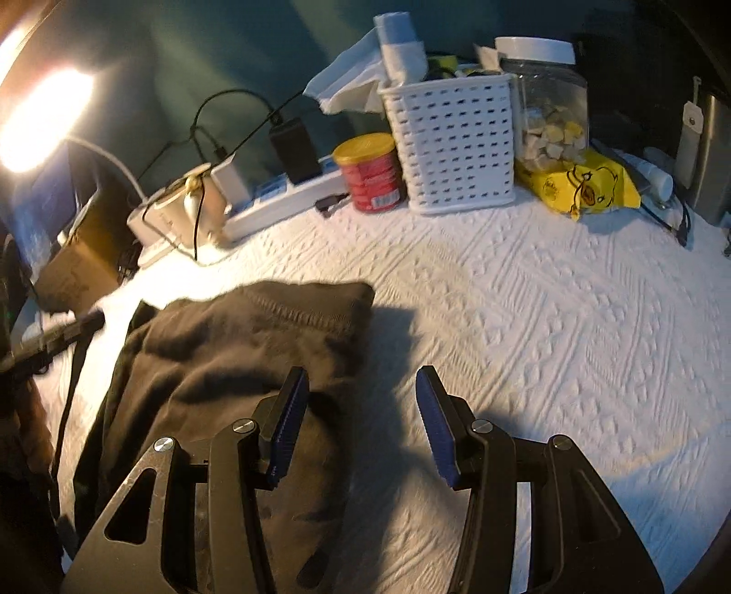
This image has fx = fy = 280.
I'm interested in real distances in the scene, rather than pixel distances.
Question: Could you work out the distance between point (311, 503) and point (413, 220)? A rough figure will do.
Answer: They're about 22 centimeters apart.

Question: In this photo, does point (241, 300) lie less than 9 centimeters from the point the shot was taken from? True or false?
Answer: False

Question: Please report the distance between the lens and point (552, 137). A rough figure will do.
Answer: Maybe 15 centimeters.

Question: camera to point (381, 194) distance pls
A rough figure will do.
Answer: Roughly 24 centimeters from the viewpoint.

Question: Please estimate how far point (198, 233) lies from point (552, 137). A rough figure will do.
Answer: I get 36 centimeters.

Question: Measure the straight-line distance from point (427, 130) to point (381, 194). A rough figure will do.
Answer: Estimated: 8 centimeters.

